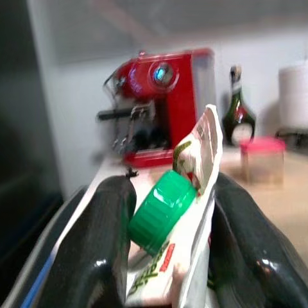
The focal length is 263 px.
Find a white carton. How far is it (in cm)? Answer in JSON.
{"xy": [192, 251], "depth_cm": 6.7}
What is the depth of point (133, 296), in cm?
6.6
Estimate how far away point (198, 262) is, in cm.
6.6
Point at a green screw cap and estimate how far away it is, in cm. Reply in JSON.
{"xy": [160, 208], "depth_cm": 7.8}
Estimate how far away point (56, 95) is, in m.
0.831
